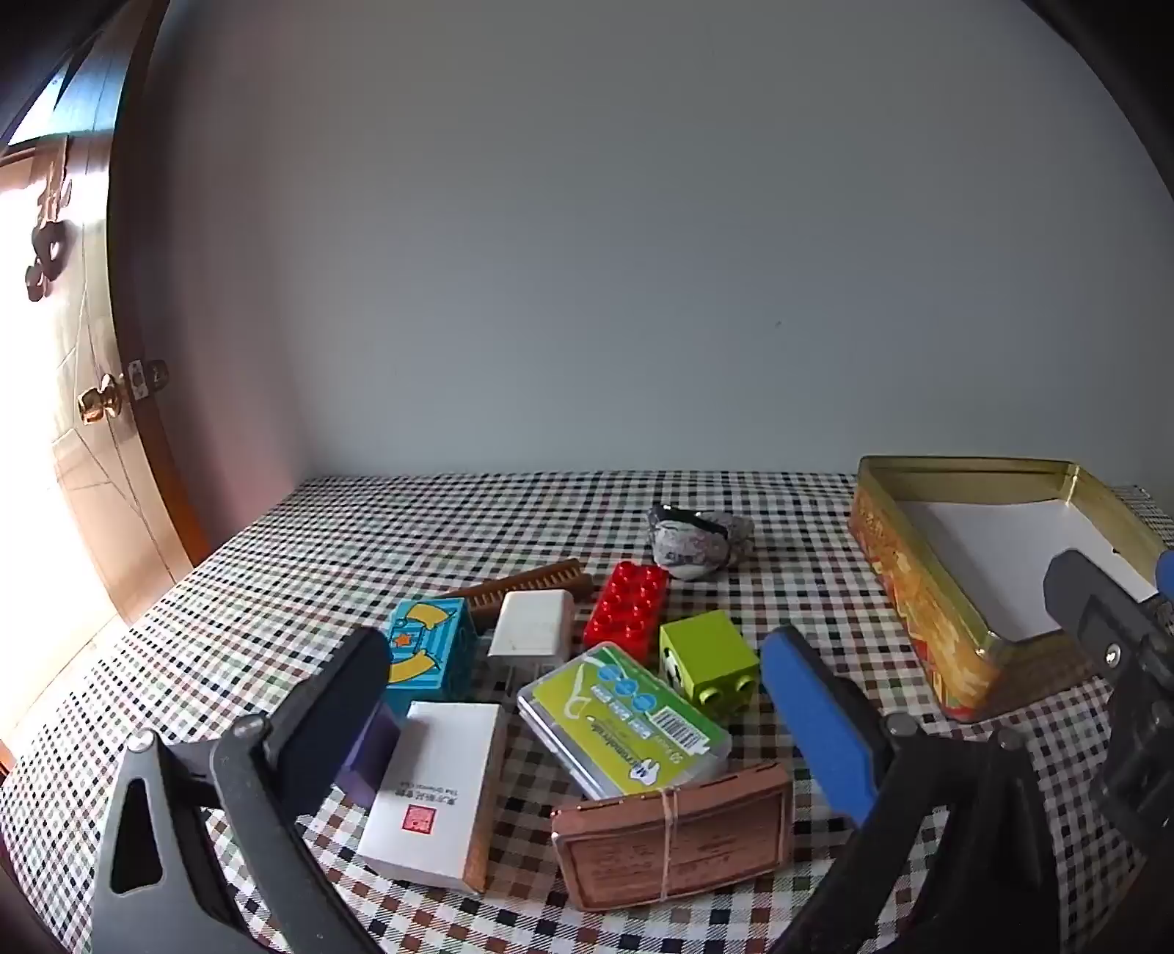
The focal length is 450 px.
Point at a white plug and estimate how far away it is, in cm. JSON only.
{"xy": [533, 624], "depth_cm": 21.2}
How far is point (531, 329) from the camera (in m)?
0.37
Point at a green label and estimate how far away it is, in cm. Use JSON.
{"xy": [624, 720], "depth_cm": 15.4}
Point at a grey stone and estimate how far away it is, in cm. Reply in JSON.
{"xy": [698, 544], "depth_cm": 25.3}
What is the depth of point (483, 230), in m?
0.34
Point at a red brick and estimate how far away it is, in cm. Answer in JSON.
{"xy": [628, 606], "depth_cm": 22.1}
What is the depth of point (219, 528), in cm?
63.6
